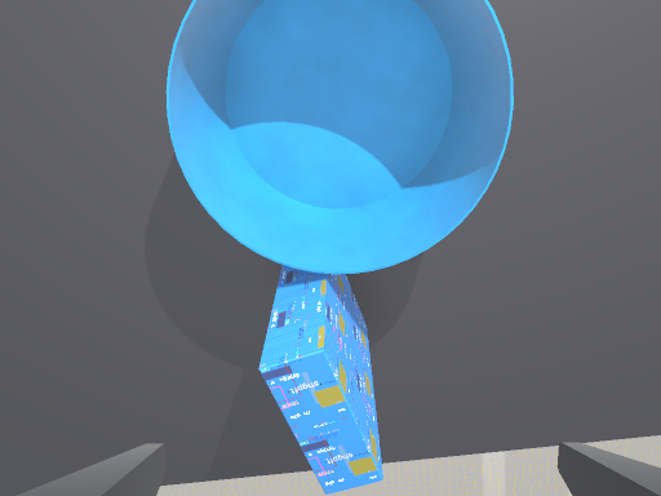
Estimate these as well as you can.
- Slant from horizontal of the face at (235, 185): 79 degrees
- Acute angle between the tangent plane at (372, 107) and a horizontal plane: 0 degrees
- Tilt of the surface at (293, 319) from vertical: 0 degrees
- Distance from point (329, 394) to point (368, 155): 8 inches
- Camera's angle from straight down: 24 degrees
